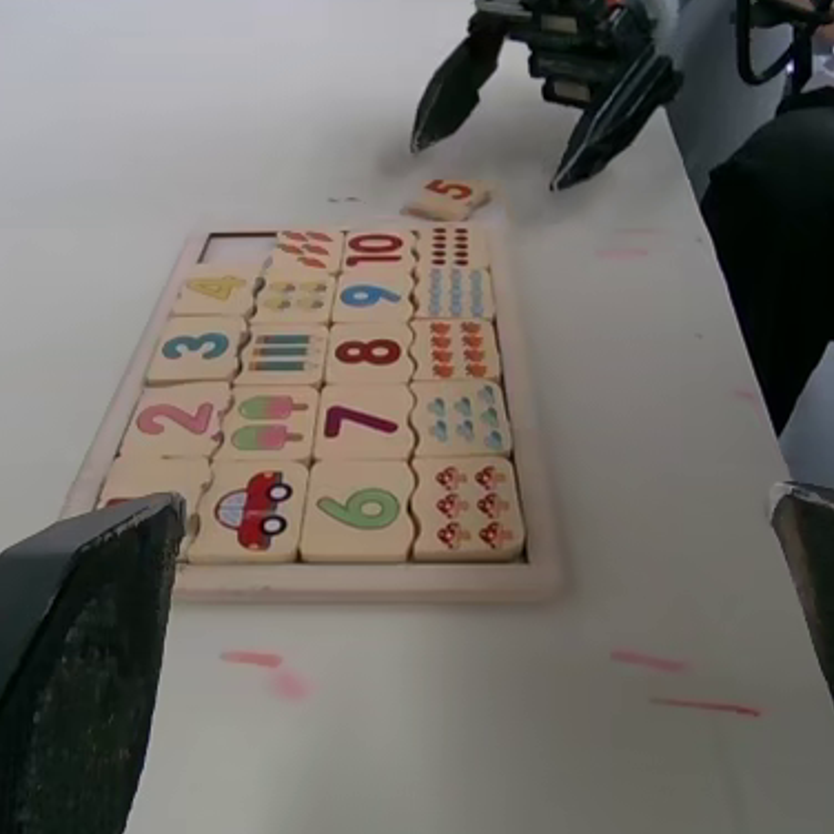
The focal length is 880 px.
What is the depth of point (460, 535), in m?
0.224
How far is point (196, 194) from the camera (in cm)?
39.9
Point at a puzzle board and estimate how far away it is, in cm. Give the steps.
Position in the image: (327, 389)
Edges: (106, 415), (534, 409)
Size in the image = √((534 - 106)² + (415 - 409)²) = 428 px
Physical size ≈ 13.0 cm
Depth = focal length · physical size / size in the image = 880 · 13.0 / 428 = 26.7 cm
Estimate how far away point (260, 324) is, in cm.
30.4
